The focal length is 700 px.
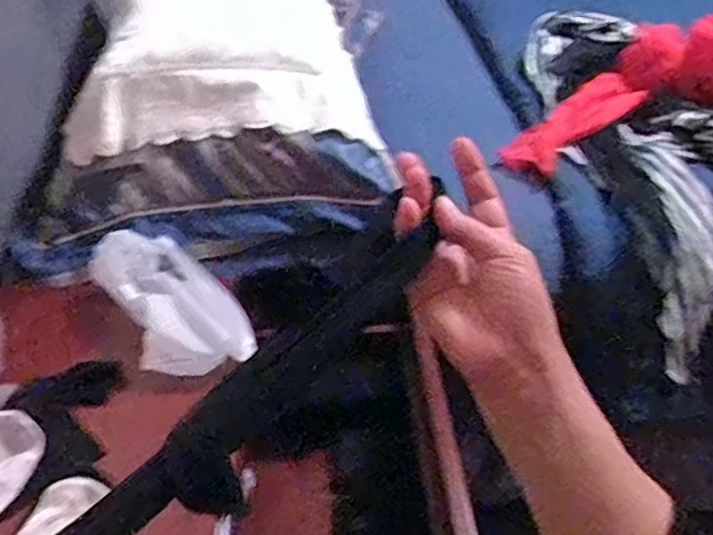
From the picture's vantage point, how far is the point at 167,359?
65.9 centimetres

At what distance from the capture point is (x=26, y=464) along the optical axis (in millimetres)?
585

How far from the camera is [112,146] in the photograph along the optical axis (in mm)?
820

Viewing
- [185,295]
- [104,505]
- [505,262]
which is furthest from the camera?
[185,295]

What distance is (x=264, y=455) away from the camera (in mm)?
766

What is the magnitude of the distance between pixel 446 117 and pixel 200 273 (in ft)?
1.782

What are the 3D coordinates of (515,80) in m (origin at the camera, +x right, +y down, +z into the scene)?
(0.238, -0.280, 1.075)

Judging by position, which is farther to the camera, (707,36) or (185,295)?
(707,36)

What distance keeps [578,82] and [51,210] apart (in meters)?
0.739

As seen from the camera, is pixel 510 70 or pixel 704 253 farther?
pixel 510 70

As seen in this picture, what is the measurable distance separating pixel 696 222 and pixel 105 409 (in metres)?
0.686

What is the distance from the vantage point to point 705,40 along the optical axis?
960 mm

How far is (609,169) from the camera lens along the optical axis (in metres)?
0.888

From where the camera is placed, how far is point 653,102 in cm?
95.1

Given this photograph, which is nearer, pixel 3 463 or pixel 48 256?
pixel 3 463

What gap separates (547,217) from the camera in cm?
88.3

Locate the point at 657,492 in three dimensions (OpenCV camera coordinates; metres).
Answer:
(0.170, 0.128, 0.404)

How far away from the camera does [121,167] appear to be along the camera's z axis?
0.830 m

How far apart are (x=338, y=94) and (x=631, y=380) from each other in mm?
561

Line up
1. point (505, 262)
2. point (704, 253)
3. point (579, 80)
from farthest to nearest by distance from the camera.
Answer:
point (579, 80) > point (704, 253) > point (505, 262)

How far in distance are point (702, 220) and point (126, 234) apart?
0.658 meters

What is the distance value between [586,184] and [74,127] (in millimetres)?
631

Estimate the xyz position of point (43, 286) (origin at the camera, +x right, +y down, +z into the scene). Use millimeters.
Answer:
(-375, 23, 826)
